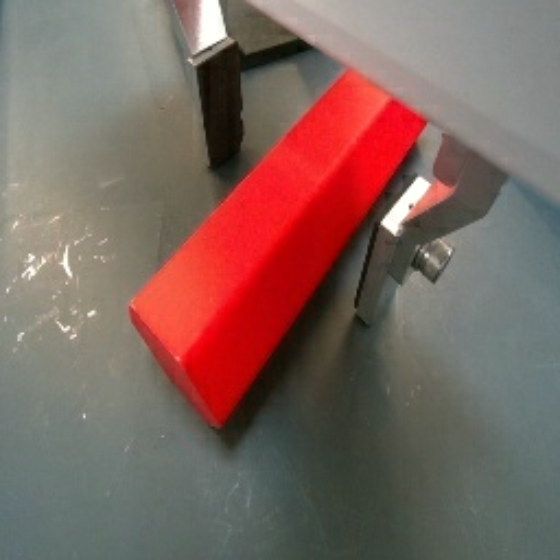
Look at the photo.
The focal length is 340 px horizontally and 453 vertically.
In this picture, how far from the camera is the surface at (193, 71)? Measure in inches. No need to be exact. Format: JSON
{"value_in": 6}
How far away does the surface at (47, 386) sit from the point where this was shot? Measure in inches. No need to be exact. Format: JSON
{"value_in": 5}
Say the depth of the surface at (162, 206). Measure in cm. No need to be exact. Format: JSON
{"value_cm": 16}
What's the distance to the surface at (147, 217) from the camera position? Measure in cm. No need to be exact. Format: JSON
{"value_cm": 15}
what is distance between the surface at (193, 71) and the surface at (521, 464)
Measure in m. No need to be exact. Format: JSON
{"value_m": 0.17}
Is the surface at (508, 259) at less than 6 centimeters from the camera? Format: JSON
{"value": false}
